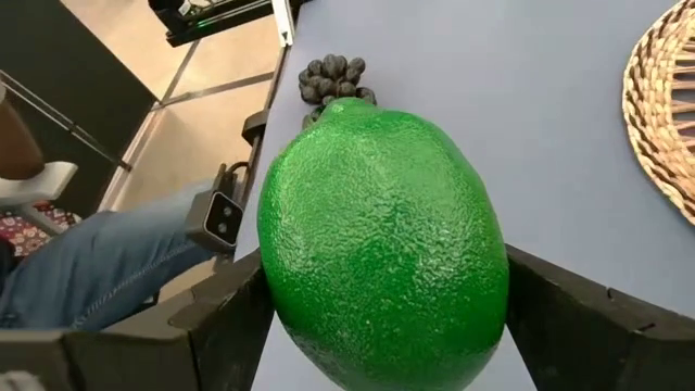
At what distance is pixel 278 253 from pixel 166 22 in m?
0.703

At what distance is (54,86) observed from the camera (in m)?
1.758

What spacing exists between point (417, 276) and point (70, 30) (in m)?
2.500

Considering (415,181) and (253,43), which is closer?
(415,181)

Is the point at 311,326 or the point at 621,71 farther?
the point at 621,71

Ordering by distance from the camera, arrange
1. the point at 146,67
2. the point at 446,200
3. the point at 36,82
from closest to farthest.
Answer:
the point at 446,200
the point at 36,82
the point at 146,67

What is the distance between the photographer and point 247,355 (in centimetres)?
8.1

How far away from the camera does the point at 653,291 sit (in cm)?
21.3

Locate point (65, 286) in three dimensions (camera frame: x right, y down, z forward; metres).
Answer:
(-0.530, 0.167, 0.652)

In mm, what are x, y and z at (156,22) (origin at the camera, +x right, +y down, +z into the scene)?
(-1776, -1622, 3225)

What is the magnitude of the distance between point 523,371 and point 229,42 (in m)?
2.761

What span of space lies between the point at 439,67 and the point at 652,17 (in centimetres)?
19.1

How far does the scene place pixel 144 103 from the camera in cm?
227.7

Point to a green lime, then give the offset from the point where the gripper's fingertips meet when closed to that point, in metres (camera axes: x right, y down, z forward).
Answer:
(379, 244), offset (-0.004, -0.008, -0.032)

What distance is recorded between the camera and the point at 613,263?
8.96 inches

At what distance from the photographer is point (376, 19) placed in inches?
18.62

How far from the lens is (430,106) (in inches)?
13.96

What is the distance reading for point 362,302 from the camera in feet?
0.250
